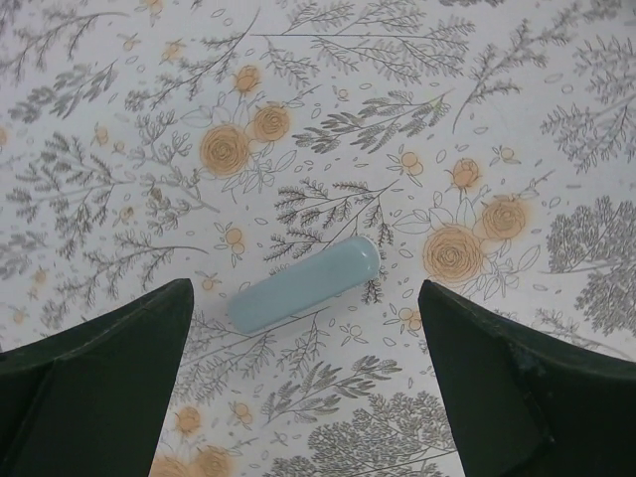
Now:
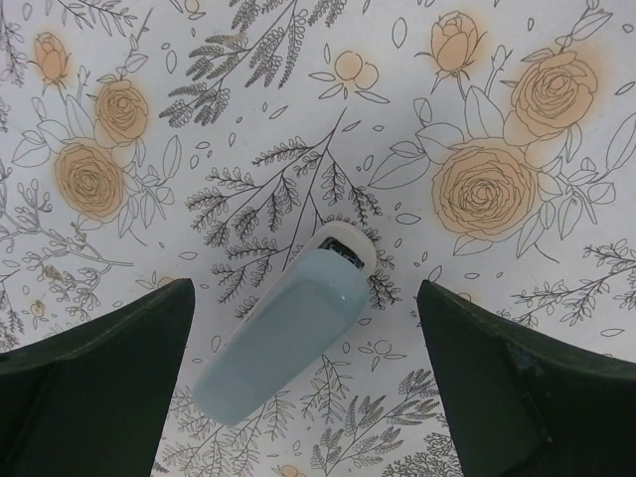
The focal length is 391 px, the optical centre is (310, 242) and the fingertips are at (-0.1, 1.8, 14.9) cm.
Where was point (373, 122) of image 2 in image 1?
[409, 193]
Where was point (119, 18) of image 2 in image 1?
[300, 80]
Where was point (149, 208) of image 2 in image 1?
[253, 182]
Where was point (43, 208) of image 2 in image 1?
[181, 152]
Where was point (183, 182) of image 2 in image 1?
[284, 177]
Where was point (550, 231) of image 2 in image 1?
[479, 292]
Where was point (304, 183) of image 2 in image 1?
[356, 209]
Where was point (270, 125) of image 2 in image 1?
[353, 170]
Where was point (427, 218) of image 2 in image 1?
[417, 257]
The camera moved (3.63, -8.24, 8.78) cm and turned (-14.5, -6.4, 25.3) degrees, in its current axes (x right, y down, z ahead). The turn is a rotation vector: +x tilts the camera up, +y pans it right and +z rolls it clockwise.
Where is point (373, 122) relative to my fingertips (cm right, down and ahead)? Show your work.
Same point in image 1: (409, 193)
Lens distortion: small
Corrected for the turn = (409, 193) rotated by (14.5, 6.4, -25.3) degrees = (408, 33)
Disparity in y = 33 - 122 = -89 px
Pixels from centre = 33 - 242 = -209 px
Depth = (focal length × move down - pixels from centre × move ahead) / disparity = (391 × (-8.24) - (-209) × 8.78) / (-89) = (-3221.84 - (-1835.02)) / (-89) = -1386.82 / (-89) = 15.6 cm
Right of the camera = (x - centre x) × depth / focal length = (373 - 310) × 15.6 / 391 = 2.5 cm
Down from the camera = (y - centre y) × depth / focal length = (122 - 242) × 15.6 / 391 = -4.8 cm
From the fingertips = (right, down, depth) - fingertips = (2.5, -4.8, 15.6) - (-0.1, 1.8, 14.9) = (2.6, -6.6, 0.7) cm
Is that point where the fingertips would close? no
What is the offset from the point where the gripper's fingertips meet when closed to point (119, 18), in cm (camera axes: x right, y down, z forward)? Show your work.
Same point in image 1: (300, 80)
Lens distortion: small
Corrected for the turn = (300, 80) rotated by (14.5, 6.4, -25.3) degrees = (242, -33)
Disparity in x = 242 - 119 = 123 px
Pixels from centre = 242 - 310 = -68 px
Depth = (focal length × move right - pixels from centre × move ahead) / disparity = (391 × 3.63 - (-68) × 8.78) / 123 = (1419.33 - (-597.04)) / 123 = 2016.37 / 123 = 16.4 cm
Right of the camera = (x - centre x) × depth / focal length = (119 - 310) × 16.4 / 391 = -8.0 cm
Down from the camera = (y - centre y) × depth / focal length = (18 - 242) × 16.4 / 391 = -9.4 cm
From the fingertips = (right, down, depth) - fingertips = (-8.0, -9.4, 16.4) - (-0.1, 1.8, 14.9) = (-7.9, -11.2, 1.5) cm
Is that point where the fingertips would close? no
